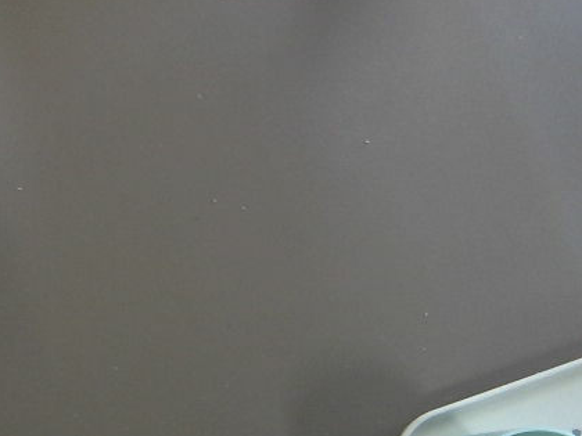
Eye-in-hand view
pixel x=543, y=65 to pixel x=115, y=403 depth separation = 100 mm.
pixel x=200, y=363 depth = 345 mm.
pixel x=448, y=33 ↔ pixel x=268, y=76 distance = 122 mm.
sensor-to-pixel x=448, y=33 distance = 427 mm.
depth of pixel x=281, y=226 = 374 mm.
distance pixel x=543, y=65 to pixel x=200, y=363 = 288 mm.
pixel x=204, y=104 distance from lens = 385 mm.
